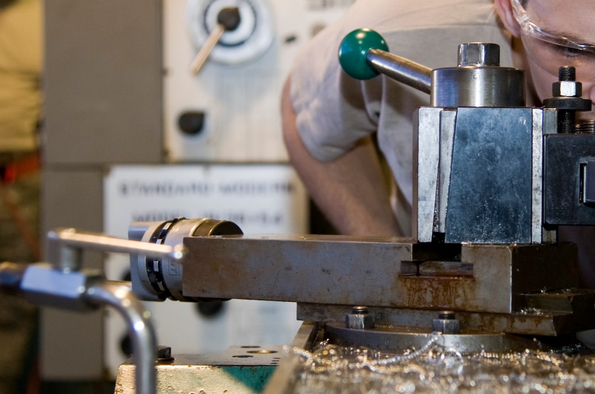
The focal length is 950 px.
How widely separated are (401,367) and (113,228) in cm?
159

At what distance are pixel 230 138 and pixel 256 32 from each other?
25cm

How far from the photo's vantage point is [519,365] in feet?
2.15

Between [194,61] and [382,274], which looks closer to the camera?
[382,274]

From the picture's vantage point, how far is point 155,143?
2175mm

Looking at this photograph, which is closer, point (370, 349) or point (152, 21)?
point (370, 349)

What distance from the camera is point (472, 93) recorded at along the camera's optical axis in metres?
0.76

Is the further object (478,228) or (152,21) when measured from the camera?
(152,21)

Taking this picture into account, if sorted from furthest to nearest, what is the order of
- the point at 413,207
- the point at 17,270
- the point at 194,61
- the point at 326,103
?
1. the point at 194,61
2. the point at 326,103
3. the point at 413,207
4. the point at 17,270

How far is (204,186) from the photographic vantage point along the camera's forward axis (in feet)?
7.13

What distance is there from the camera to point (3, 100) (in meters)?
2.98

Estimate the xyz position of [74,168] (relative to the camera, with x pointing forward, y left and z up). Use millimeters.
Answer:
(2201, 506, 66)

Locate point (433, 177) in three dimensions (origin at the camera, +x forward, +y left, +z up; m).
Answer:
(0.77, -0.11, 0.02)

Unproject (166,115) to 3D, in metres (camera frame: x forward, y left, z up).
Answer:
(2.17, 0.30, 0.18)

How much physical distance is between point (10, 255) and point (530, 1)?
2.24 m

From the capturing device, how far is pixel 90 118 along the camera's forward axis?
2.18 metres

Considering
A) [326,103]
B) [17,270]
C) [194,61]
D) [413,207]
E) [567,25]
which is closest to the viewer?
[17,270]

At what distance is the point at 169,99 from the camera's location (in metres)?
2.17

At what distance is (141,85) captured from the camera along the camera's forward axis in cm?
216

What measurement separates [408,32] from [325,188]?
12.2 inches

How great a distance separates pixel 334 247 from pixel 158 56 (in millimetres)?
1481

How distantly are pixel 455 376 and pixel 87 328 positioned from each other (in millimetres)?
1686

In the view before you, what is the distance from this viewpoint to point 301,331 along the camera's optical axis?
2.56 ft
